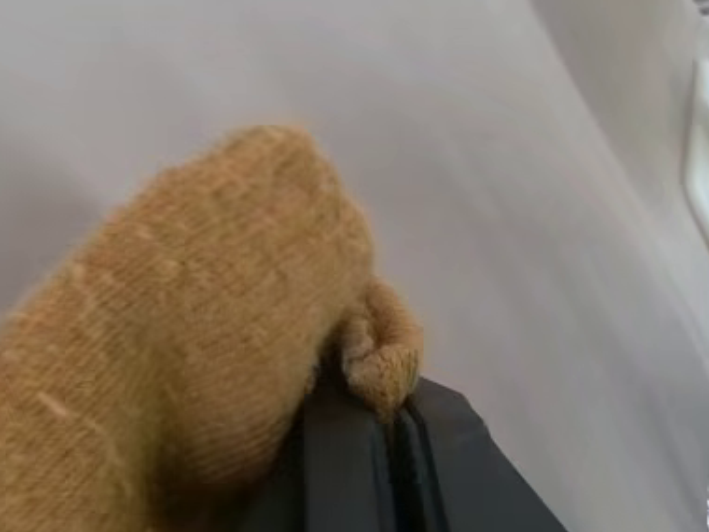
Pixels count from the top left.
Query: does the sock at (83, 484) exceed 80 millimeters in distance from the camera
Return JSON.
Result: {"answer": false}
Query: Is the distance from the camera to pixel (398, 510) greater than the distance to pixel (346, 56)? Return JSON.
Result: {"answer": false}
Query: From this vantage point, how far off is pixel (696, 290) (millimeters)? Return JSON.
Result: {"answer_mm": 314}
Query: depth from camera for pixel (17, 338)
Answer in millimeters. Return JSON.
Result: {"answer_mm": 64}
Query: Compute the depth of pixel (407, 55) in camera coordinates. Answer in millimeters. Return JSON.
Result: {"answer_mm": 188}
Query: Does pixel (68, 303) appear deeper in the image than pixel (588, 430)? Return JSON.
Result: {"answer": false}
